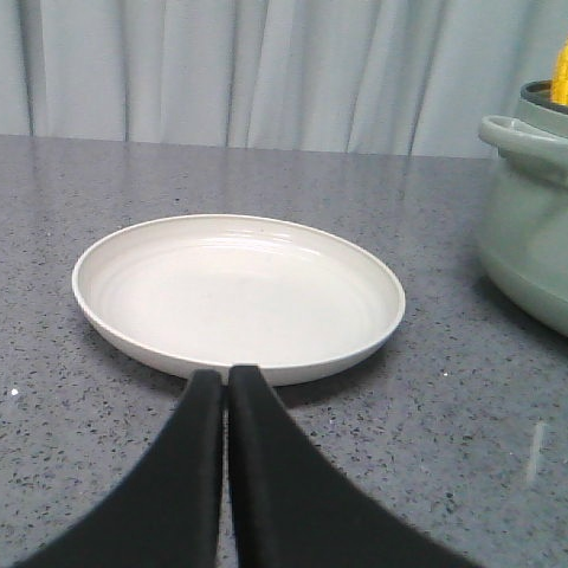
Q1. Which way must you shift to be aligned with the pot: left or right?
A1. Hmm, right.

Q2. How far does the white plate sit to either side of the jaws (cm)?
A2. Just about 1.5 centimetres to the right.

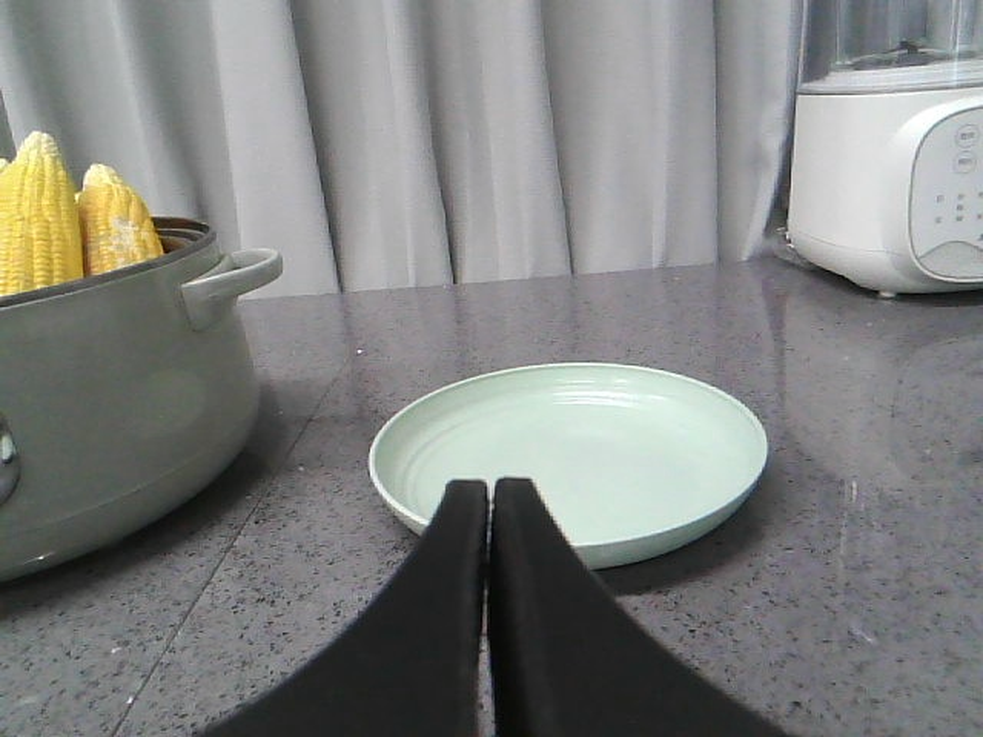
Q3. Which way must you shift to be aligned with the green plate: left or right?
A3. Hmm, right.

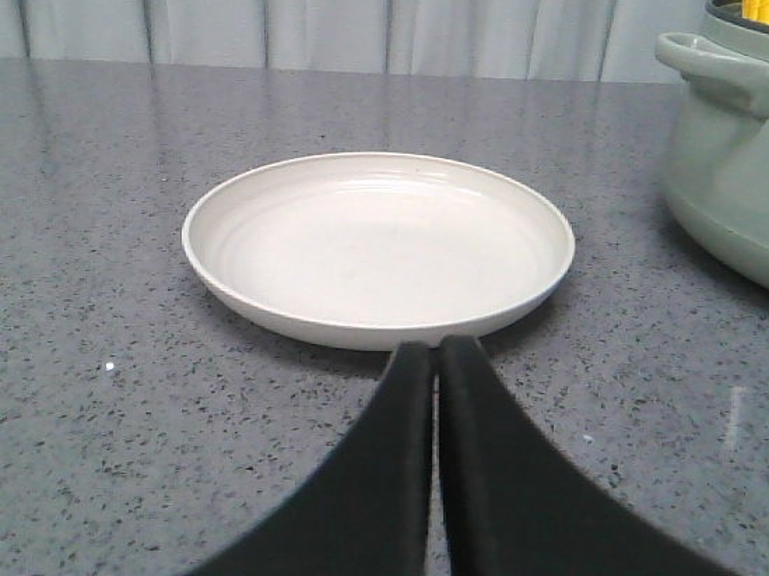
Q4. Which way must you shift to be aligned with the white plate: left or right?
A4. Hmm, left.

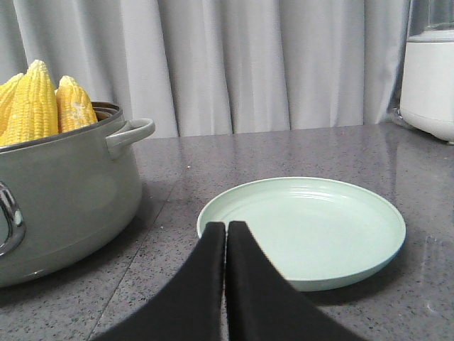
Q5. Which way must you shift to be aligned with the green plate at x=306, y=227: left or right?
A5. Hmm, right.

